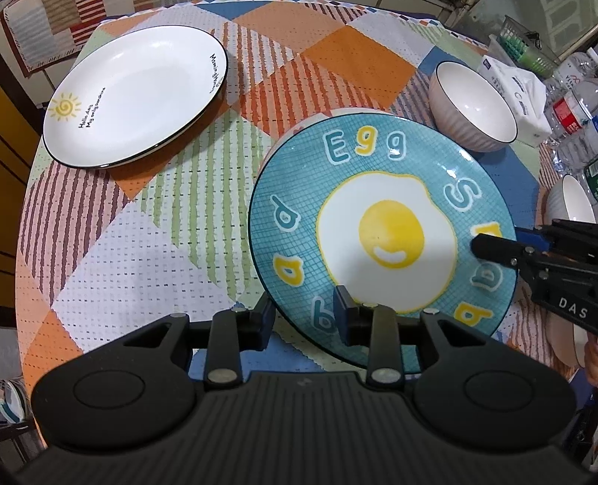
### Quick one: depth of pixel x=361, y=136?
The camera is 7.9 in from pixel x=361, y=136.

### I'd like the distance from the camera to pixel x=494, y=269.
Looks like 6.8 in.

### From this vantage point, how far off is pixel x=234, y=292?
Maybe 7.7 in.

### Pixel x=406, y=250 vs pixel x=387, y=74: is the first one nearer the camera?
yes

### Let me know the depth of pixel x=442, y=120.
It's about 9.8 in away.

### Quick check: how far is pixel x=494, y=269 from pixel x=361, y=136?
roughly 5.7 in

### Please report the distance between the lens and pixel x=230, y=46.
10.9 in or so.

